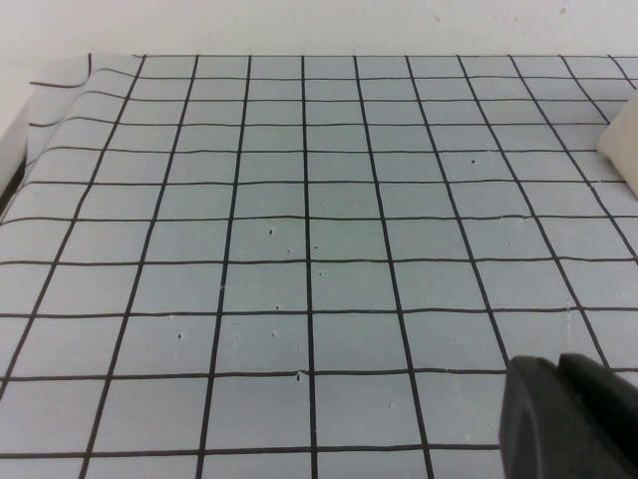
> Give the 3D distance separating the wall at x=59, y=90 and the surface at x=399, y=111. Round it.
36 centimetres
> Checking: how far is the surface at x=140, y=207 from my camera right now? Round it.
50 centimetres
> Looking at this photo, what's the depth of the surface at x=389, y=450? Round it.
34 centimetres
> What is the direct line distance between the surface at x=520, y=68 and the surface at x=322, y=339? Round it.
48 centimetres
> How far away from the viewer does the wall at x=59, y=90 sit? Round it.
65 centimetres
> Now find how far the surface at x=389, y=450 is from the surface at x=140, y=207. Round it.
29 centimetres
> What's the camera's distance to the surface at x=520, y=68? Round it.
71 centimetres
